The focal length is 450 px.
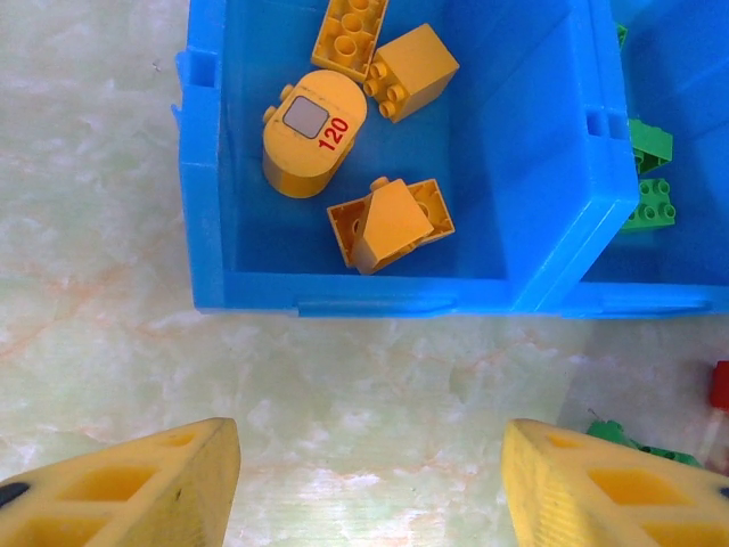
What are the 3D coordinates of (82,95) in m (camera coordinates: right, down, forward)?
(-0.147, -0.093, 0.231)

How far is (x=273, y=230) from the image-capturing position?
24.1 centimetres

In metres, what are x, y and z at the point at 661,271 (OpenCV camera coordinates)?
(0.202, -0.001, 0.302)

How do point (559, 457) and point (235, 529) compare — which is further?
point (235, 529)

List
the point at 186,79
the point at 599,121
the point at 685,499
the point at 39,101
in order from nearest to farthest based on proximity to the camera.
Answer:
the point at 685,499 < the point at 186,79 < the point at 599,121 < the point at 39,101

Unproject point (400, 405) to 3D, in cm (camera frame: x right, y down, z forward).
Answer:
(2.0, 7.2, 24.4)

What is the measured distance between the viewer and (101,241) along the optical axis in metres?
0.221

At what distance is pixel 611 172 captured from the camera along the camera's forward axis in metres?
0.167

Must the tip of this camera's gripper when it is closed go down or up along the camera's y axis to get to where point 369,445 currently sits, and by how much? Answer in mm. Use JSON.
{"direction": "down", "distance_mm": 61}

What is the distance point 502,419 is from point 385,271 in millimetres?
110

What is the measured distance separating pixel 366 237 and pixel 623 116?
0.113 metres

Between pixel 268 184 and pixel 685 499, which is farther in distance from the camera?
pixel 268 184

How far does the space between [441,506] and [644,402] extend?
0.151 metres

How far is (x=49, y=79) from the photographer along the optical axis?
0.750 ft

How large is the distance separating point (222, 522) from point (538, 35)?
0.215 meters

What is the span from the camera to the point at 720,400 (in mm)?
288

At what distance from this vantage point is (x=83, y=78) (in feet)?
0.765

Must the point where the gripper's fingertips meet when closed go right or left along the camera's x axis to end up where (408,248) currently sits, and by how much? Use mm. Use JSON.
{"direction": "right", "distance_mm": 21}

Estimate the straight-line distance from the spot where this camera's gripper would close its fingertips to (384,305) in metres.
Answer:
0.108

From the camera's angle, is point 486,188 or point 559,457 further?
point 486,188

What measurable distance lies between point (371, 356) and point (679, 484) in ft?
0.612

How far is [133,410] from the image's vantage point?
8.31 inches

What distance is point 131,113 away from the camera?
236 millimetres

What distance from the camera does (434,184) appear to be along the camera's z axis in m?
0.245

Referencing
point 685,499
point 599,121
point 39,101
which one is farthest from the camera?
point 39,101

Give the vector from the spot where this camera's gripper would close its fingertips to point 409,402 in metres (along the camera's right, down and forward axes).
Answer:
(0.024, 0.041, 0.151)
